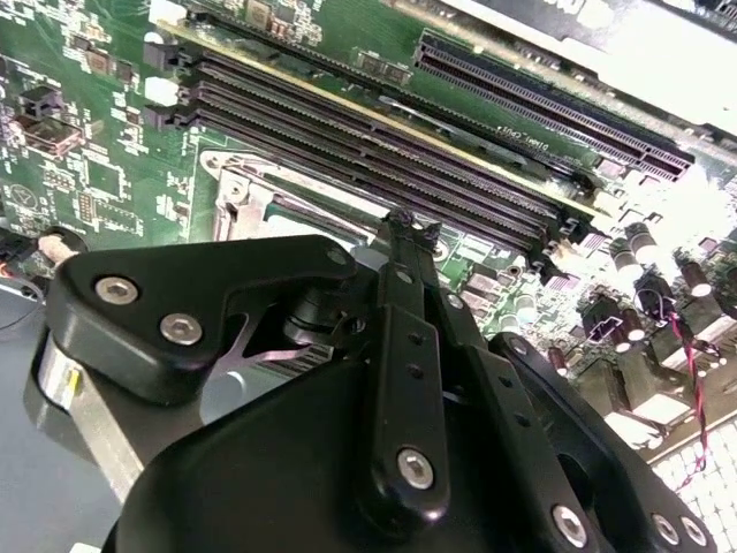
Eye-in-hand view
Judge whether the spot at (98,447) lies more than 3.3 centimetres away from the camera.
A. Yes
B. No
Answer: A. Yes
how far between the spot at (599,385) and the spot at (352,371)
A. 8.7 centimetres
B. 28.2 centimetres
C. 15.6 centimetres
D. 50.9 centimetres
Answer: C. 15.6 centimetres
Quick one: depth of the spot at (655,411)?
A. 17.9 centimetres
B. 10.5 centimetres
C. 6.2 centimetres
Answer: A. 17.9 centimetres
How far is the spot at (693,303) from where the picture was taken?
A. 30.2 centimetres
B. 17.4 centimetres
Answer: B. 17.4 centimetres
